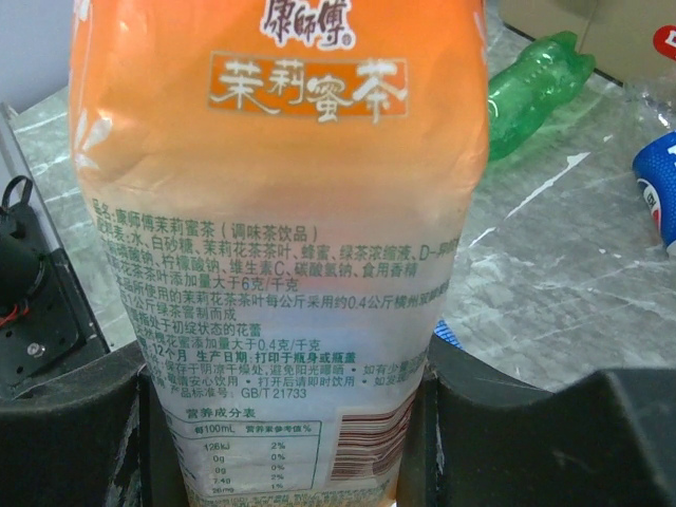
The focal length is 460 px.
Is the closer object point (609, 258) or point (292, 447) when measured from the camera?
point (292, 447)

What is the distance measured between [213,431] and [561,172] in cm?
39.6

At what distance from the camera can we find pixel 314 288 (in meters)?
0.066

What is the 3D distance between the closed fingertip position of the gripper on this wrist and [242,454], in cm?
6.6

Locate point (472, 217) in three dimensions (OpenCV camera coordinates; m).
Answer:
(0.113, -0.031, 0.390)

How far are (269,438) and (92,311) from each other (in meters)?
0.380

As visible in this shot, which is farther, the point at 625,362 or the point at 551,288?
the point at 551,288

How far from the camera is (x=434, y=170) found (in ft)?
0.192

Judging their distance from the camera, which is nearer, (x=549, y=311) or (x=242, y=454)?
(x=242, y=454)

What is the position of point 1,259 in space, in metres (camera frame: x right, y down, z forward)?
(-0.281, 0.005, 0.368)

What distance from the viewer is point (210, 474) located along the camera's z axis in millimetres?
90

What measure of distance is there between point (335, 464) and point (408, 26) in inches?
3.11

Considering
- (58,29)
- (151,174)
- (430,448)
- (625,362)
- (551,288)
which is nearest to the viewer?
(151,174)

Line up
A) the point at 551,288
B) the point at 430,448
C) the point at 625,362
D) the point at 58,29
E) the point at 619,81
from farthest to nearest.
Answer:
the point at 58,29
the point at 619,81
the point at 551,288
the point at 625,362
the point at 430,448

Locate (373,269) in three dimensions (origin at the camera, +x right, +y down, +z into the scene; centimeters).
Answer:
(0.5, 0.2, 6.5)

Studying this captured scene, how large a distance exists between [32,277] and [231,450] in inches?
15.89

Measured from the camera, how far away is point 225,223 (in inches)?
2.33

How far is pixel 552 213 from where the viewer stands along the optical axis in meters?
0.381

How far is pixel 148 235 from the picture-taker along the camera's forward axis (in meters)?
0.060

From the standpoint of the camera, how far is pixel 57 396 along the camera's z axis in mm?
67

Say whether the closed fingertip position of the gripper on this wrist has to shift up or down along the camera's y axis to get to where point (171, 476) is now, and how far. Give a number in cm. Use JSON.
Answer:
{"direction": "down", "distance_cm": 2.9}

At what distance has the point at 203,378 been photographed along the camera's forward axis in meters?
0.074

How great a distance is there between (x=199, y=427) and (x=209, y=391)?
1.0 centimetres

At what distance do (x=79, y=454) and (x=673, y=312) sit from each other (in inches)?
15.05

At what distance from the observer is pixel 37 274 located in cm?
40.3

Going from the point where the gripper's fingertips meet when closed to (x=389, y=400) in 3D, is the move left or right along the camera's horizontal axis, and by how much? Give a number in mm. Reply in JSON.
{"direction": "right", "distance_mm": 21}

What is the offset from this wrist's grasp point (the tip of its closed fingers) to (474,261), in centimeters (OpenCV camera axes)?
(12.1, -1.2, 22.1)
